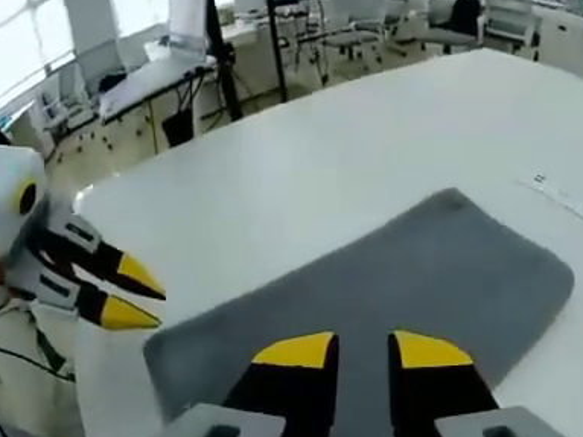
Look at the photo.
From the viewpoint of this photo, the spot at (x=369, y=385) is 21.4 cm away.
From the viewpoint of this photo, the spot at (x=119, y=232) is 43.1 cm away.
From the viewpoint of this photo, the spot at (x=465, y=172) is 36.8 cm away.
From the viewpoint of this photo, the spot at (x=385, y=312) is 25.8 cm away.
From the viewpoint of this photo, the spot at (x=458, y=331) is 22.4 cm away.
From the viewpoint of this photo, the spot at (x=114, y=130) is 340.3 cm away.
